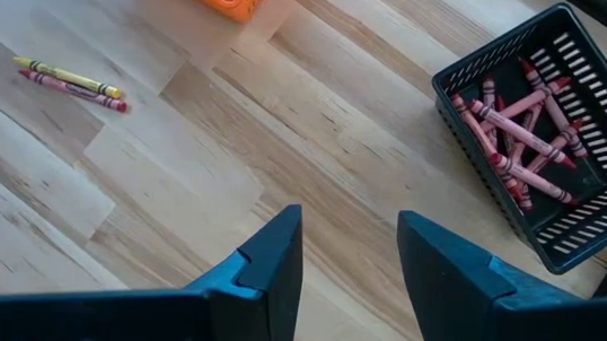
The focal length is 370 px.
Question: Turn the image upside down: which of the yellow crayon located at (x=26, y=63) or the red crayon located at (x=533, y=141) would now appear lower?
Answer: the yellow crayon

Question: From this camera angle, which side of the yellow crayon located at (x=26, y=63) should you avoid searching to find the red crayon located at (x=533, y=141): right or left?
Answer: left

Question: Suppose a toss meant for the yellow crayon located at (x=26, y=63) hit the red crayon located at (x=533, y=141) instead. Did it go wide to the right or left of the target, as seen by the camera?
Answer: right

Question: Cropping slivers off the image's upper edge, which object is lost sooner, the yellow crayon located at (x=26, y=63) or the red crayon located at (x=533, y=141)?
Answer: the yellow crayon

